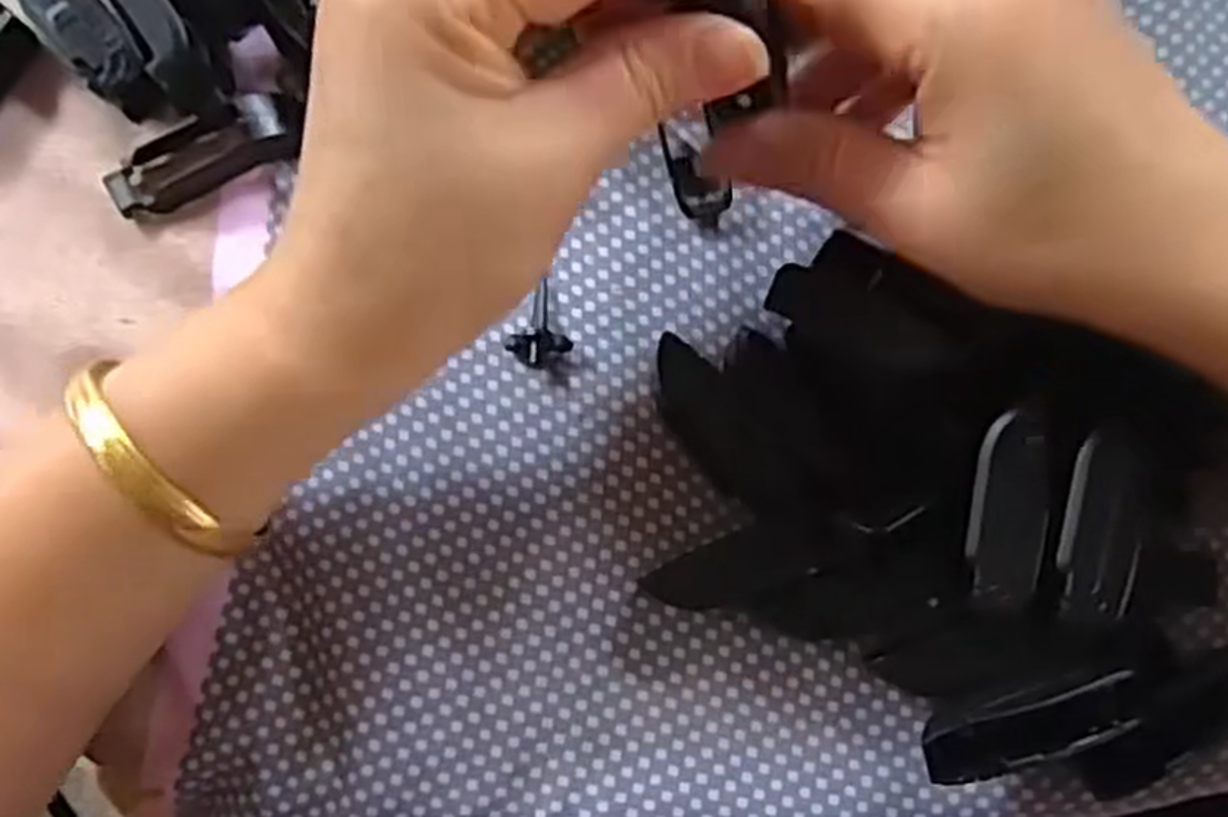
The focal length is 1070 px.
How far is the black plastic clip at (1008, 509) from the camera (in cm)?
26.5
